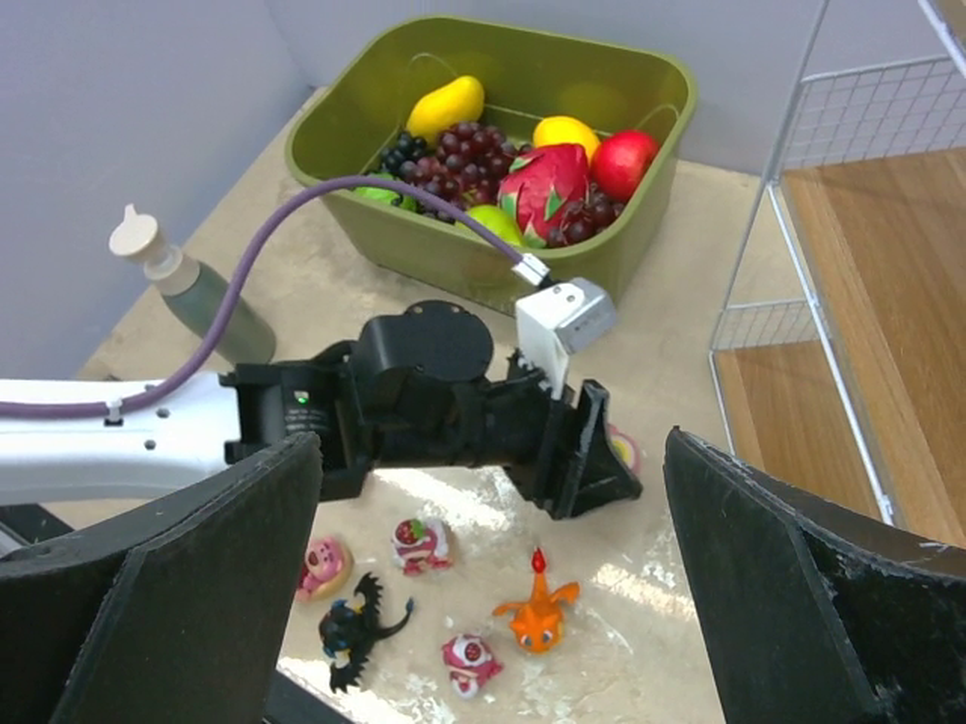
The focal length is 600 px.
Please estimate the fingertips' distance from the orange creature. Round it. Write numbers in words.
Answer: fourteen inches
